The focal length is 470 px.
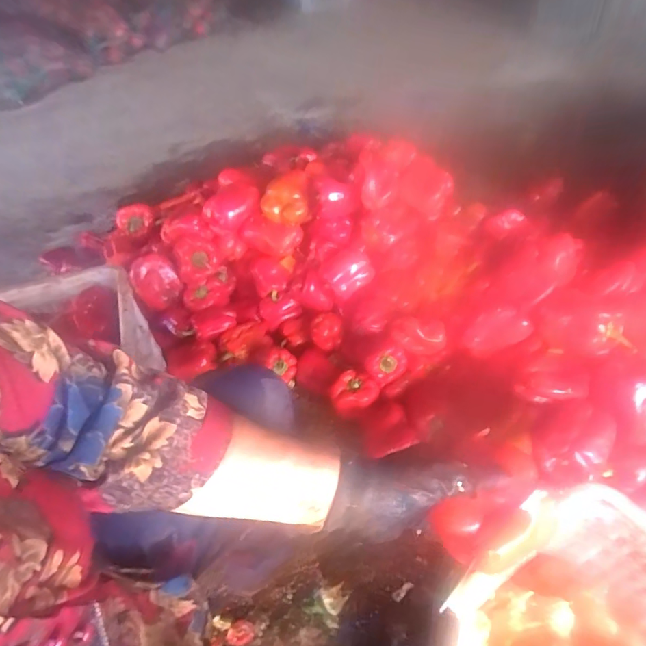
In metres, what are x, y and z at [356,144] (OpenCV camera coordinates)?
(0.096, -0.498, 1.351)

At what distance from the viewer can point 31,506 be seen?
23.0 cm

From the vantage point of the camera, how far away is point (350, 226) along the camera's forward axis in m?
0.948

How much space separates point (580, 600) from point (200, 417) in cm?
52.4

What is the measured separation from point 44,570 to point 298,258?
856 mm

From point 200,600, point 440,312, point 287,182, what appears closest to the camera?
point 200,600

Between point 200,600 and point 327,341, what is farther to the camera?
point 327,341

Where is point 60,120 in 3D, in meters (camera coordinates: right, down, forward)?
(-0.994, -0.763, 1.862)

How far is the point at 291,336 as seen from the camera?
98.6cm

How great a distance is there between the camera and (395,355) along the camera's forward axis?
819 millimetres

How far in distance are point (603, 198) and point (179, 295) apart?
1059 millimetres

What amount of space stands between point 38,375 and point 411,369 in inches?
27.75

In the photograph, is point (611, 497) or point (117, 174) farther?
point (117, 174)

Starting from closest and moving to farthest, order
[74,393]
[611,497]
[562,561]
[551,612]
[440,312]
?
[74,393], [611,497], [551,612], [562,561], [440,312]

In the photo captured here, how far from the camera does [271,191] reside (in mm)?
935

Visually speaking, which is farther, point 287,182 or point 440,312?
point 287,182

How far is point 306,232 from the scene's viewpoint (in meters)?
1.013

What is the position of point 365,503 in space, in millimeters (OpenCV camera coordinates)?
(32, 138, 350)

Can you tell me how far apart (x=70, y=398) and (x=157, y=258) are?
791mm

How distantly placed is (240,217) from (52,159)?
1166mm

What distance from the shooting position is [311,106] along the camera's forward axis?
5.604 ft

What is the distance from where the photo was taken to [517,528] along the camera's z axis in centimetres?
34.4

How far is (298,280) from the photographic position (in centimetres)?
99.2
